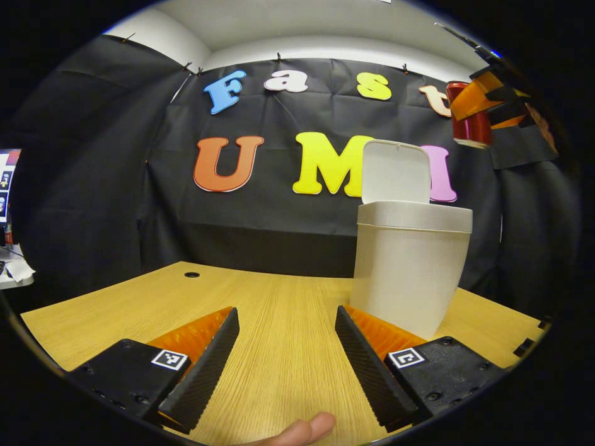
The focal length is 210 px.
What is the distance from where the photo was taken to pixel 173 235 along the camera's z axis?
70.3 cm

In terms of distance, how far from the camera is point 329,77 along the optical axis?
0.766 meters

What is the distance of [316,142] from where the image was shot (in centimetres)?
74.1

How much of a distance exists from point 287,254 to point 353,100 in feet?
2.781

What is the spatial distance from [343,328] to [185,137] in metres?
0.955

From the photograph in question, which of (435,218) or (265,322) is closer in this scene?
(435,218)

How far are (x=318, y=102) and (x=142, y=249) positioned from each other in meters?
1.074

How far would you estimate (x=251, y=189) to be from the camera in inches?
28.48

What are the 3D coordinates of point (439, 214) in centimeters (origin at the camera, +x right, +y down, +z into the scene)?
(20.6, -1.6, 24.1)

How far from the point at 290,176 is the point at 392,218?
1.753 ft

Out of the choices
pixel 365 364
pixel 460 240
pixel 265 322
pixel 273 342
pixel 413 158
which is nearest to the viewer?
pixel 365 364

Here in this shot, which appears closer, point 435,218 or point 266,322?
point 435,218

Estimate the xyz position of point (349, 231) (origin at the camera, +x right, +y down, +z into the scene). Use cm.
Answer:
(18.7, 3.4, 70.6)

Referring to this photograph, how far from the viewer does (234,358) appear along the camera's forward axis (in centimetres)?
22.2

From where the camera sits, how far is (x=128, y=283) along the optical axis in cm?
36.7

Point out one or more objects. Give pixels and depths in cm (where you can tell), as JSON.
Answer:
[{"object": "red pop can", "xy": [471, 126]}, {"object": "wooden desk", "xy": [140, 306], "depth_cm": 28.8}, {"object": "white garbage bin", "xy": [410, 268], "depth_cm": 25.4}, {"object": "monitor", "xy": [0, 187]}]

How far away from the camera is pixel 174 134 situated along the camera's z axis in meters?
0.711

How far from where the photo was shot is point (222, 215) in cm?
70.7
